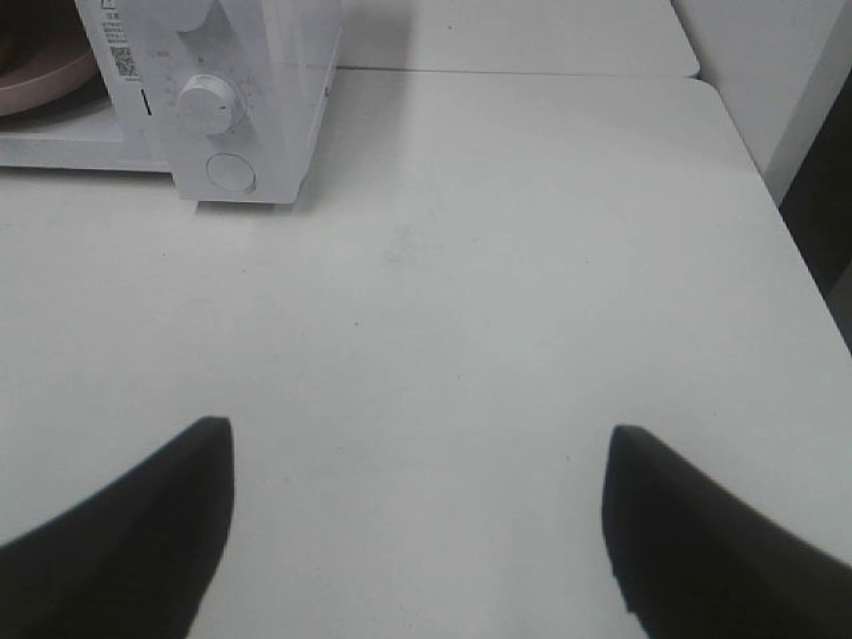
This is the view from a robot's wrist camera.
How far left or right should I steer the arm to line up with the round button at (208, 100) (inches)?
Left: 5.4 inches
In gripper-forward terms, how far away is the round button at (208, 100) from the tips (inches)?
Approx. 14.3 inches
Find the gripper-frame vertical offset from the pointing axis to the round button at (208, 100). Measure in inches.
Up: 1.3 inches
